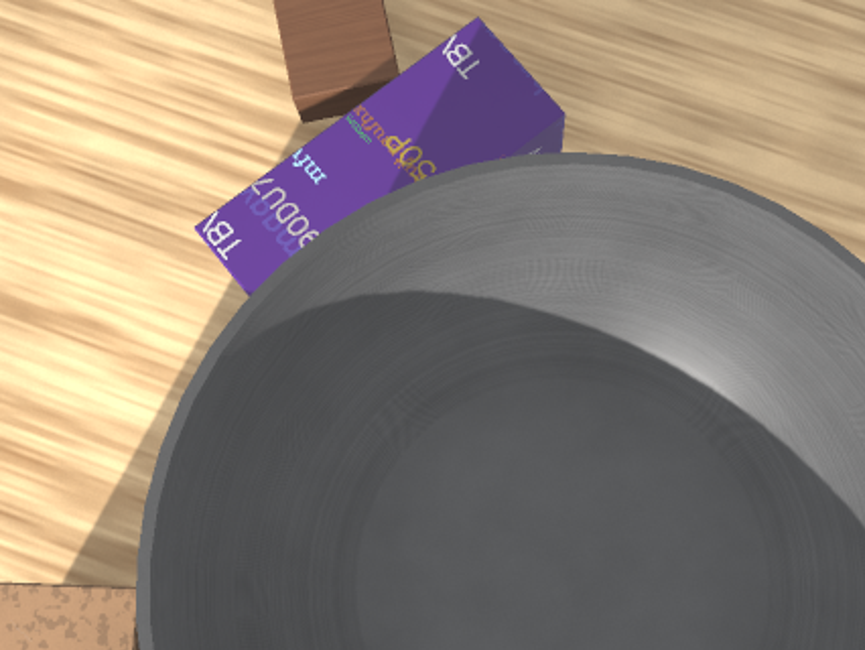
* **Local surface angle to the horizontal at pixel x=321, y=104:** 89°
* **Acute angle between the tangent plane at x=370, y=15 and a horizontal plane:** 0°
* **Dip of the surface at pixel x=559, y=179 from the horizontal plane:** 89°
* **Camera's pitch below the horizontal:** 74°
